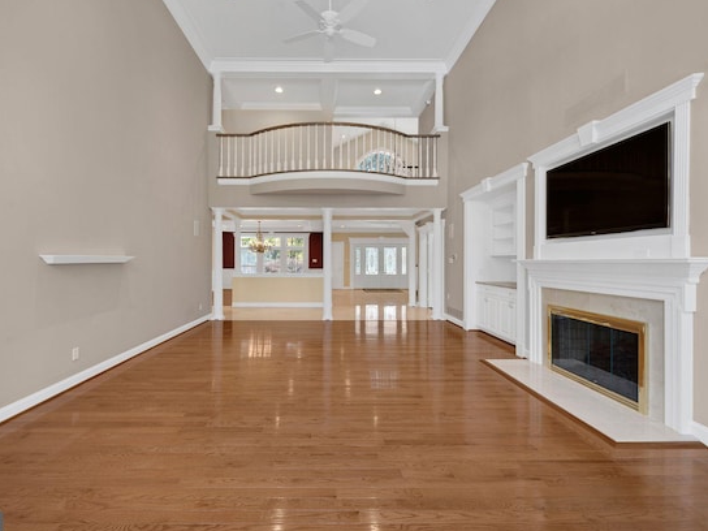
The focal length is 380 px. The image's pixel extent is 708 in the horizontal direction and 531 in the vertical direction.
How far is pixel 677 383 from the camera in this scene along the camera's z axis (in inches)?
103

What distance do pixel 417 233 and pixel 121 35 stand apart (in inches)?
309

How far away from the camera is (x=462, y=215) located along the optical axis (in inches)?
264

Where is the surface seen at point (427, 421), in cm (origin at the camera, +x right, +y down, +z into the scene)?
(52, 112, 279)

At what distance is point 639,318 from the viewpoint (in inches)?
117

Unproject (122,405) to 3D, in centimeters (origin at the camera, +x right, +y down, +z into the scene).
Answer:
(-184, 111, 293)

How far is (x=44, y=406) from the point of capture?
9.34 feet

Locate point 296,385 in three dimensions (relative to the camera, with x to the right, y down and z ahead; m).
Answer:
(-0.54, 1.11, 3.50)

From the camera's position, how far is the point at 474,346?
5270 mm

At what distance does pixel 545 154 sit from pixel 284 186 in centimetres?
447

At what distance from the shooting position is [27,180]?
274cm

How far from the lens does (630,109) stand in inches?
117

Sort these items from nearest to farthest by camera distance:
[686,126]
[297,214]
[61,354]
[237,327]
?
[686,126] < [61,354] < [237,327] < [297,214]

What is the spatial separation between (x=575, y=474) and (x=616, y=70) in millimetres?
3011

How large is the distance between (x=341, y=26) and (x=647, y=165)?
442 centimetres

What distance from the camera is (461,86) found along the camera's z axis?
6.78m

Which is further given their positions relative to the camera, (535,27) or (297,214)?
(297,214)

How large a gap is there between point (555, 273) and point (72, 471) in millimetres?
4136

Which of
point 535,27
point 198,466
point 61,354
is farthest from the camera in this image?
point 535,27

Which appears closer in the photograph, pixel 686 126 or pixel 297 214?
pixel 686 126

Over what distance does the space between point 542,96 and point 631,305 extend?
7.98 feet

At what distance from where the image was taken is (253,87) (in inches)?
337
